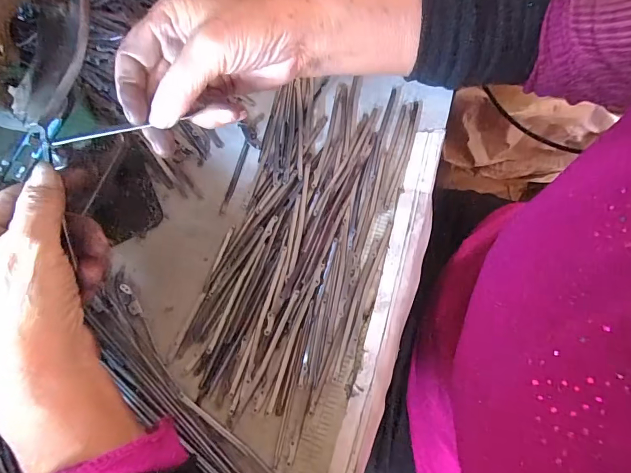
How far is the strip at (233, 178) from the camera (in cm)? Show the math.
Edge pixels: (248, 143), (221, 214)
True span ≈ 5.7 cm
Span in the image = √((248 - 221)² + (214 - 143)²) = 76 px
Focal length ≈ 390 px
Distance = focal length × true span / span in the image = 390 × 5.7 / 76 = 29.2 cm
